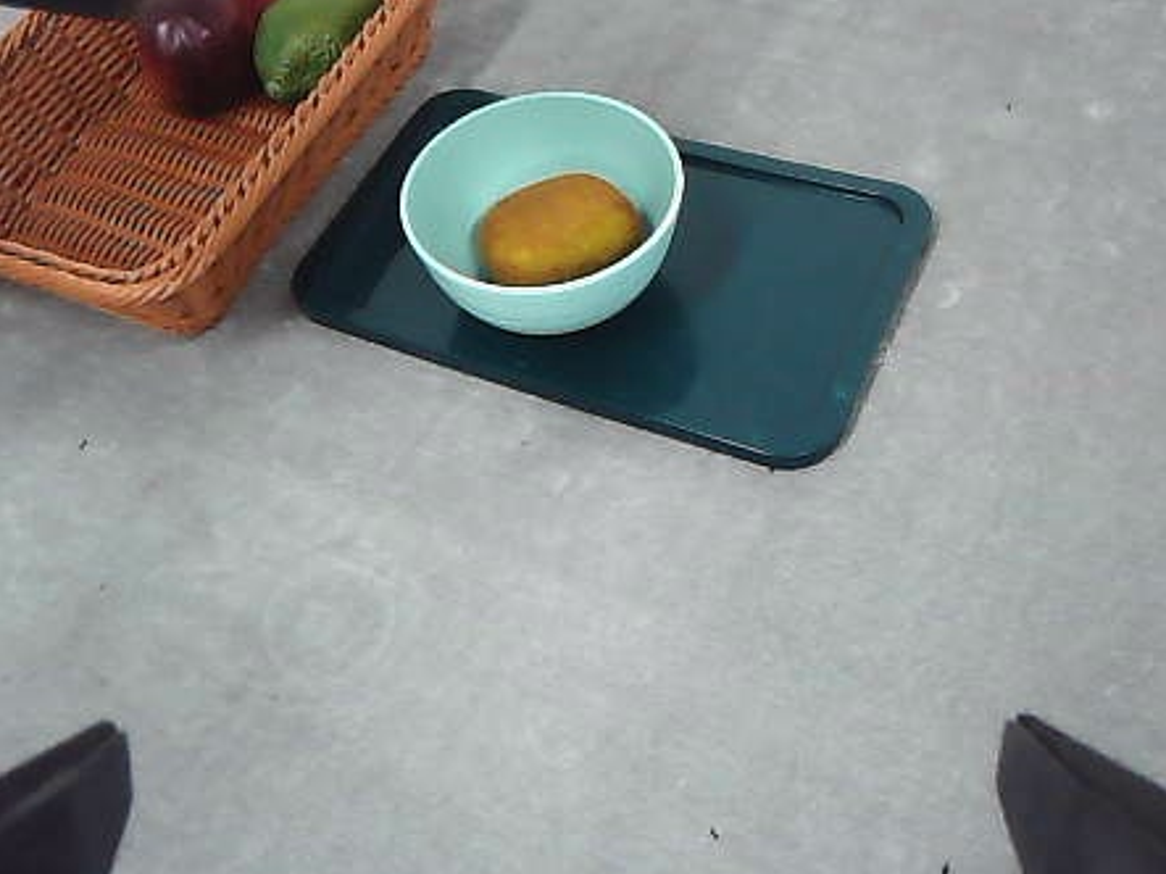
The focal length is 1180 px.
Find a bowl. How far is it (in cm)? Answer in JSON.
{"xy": [467, 159], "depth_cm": 53.3}
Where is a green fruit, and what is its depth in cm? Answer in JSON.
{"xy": [311, 30], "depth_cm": 58.0}
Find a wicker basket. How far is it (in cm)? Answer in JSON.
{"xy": [98, 172], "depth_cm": 61.6}
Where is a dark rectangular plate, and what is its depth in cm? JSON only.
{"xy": [780, 330], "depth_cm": 51.2}
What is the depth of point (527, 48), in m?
0.647
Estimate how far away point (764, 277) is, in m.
0.530
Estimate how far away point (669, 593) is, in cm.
45.1
